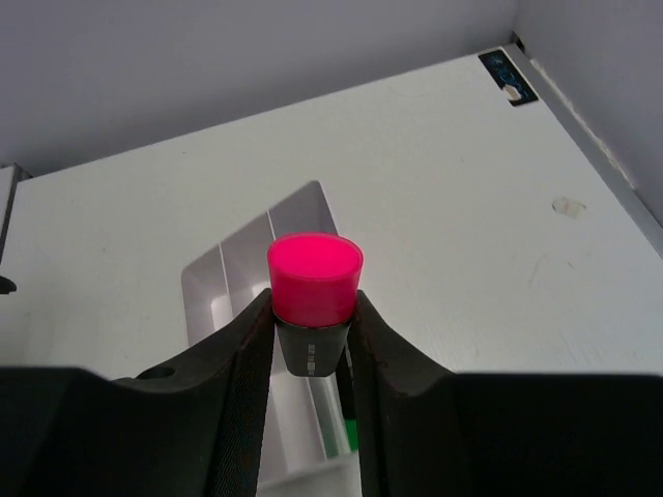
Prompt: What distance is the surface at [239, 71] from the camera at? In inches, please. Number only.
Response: 21.0

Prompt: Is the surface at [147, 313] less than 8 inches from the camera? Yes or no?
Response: No.

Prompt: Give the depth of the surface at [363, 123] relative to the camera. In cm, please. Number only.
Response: 52.1

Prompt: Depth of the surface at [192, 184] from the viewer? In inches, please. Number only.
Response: 20.2

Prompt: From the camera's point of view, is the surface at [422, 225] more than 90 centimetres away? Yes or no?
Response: No.

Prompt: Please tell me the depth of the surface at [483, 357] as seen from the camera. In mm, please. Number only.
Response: 362

